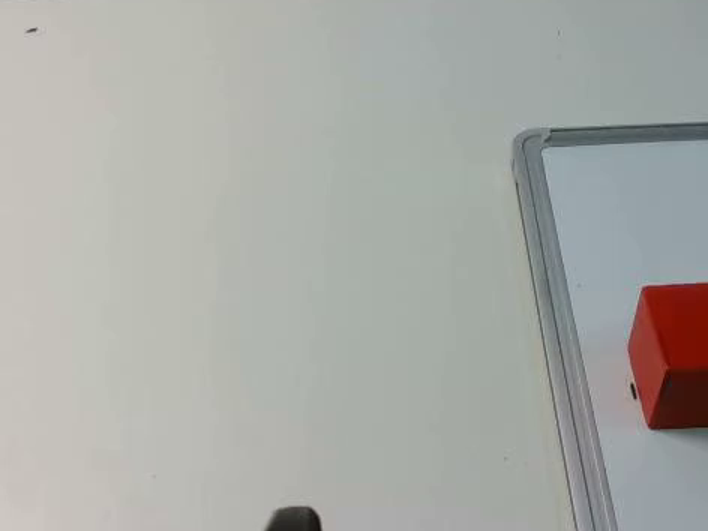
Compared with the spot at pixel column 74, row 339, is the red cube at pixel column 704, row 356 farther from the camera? no
